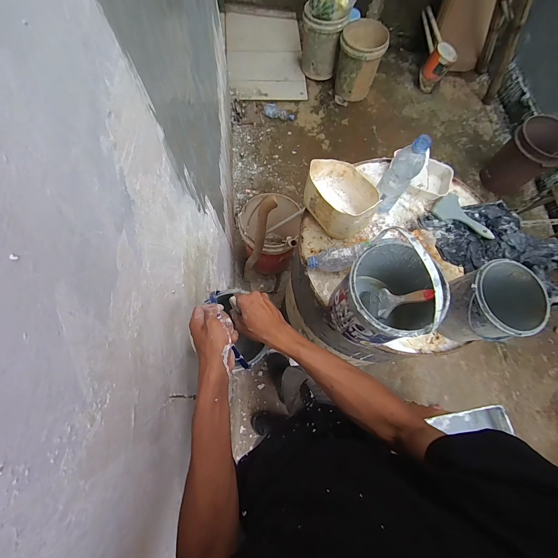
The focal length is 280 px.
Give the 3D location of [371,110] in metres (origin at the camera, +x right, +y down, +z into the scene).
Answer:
(0.757, -1.374, 2.300)

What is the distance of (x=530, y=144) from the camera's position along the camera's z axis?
1723 mm

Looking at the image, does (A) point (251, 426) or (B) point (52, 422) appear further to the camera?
(A) point (251, 426)

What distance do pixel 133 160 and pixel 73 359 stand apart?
27.8cm

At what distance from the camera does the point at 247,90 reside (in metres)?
2.267

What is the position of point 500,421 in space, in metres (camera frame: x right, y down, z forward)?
(0.798, 0.512, 1.018)

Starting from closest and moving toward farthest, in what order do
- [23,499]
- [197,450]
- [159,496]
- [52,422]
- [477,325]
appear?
[23,499], [52,422], [197,450], [159,496], [477,325]

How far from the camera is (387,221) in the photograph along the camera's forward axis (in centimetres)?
79.3

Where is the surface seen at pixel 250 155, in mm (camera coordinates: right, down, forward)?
(-209, -910, 2079)

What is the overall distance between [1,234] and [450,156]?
8.760 ft

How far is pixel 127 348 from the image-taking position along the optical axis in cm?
33.7

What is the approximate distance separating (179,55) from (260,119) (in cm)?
167.1

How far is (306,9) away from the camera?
6.605 ft

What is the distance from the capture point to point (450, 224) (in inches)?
31.73

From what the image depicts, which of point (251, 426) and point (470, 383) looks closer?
point (251, 426)

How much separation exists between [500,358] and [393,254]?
1.586m

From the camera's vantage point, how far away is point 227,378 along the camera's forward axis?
0.408 m

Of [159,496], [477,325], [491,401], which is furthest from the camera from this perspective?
[491,401]

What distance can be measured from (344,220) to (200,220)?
1.357ft

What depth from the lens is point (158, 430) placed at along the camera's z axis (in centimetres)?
42.1

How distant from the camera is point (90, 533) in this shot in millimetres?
251

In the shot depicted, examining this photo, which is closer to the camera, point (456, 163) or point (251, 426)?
point (251, 426)

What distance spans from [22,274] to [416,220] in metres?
0.839
